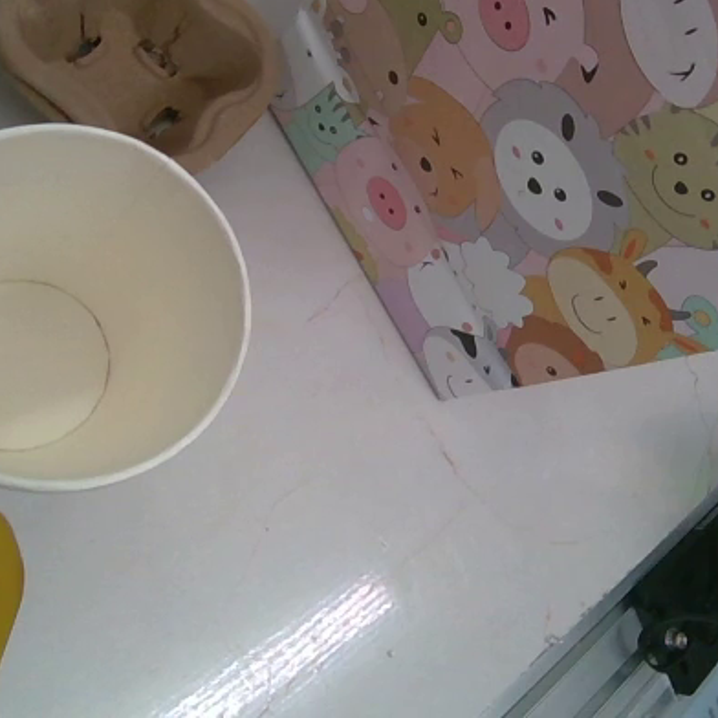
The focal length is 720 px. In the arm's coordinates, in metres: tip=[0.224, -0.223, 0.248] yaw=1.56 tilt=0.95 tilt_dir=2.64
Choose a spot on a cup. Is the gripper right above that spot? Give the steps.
Cup: pixel (54, 292)
Spot straight below the gripper: (49, 542)
Error right in the image ~ -0.018 m
Error up in the image ~ 0.087 m
Image right, in the arm's axes = (cos(yaw), sin(yaw)) = (cos(1.56), sin(1.56)) = (0.011, 1.000)
Image up, in the arm's axes = (-sin(yaw), cos(yaw)) = (-1.000, 0.011)
Move = error right * image right + error up * image up = -0.018 * (0.011, 1.000) + 0.087 * (-1.000, 0.011) = (-0.087, -0.017) m
Target = tip + move = (0.224, -0.223) + (-0.087, -0.017) = (0.137, -0.240) m
Distance to move = sqrt((-0.087)**2 + (-0.017)**2) = 0.089 m
Lined up (within 0.02 m)? 0.089 >= 0.02, so no
